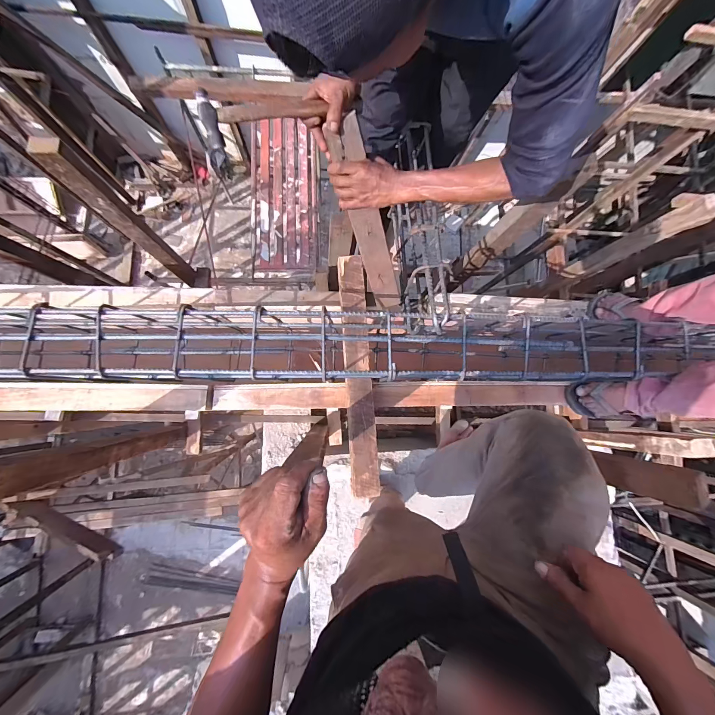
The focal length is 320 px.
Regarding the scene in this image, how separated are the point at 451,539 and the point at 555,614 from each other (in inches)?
5.62

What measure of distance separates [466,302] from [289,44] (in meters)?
0.784

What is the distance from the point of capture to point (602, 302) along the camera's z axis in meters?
0.953

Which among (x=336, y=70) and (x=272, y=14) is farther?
(x=336, y=70)

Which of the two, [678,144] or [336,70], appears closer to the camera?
[336,70]

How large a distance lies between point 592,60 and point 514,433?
1.716 ft

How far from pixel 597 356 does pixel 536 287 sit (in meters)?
0.580

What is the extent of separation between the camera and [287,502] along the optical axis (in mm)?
279

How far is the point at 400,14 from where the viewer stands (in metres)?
0.274

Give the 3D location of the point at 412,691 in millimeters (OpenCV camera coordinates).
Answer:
(40, 243, 232)

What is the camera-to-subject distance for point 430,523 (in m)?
0.656

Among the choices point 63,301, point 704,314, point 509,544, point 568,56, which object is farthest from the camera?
point 63,301

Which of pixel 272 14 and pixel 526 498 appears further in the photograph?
pixel 526 498

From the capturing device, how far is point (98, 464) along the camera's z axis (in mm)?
737

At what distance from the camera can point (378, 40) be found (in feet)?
0.930

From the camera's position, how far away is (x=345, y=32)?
261 mm

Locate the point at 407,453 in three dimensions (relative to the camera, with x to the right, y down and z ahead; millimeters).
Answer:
(202, 392, 1296)

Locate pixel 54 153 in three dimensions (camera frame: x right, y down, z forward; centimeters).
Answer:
(-61.5, -41.3, 64.6)

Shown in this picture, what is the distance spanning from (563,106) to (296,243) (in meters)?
2.195

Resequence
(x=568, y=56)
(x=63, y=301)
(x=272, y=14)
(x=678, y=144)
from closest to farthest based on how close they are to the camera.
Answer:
(x=272, y=14) < (x=568, y=56) < (x=63, y=301) < (x=678, y=144)

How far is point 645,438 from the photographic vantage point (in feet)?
3.168

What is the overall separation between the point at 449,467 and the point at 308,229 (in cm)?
217.9

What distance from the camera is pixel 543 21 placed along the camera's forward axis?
0.336 metres
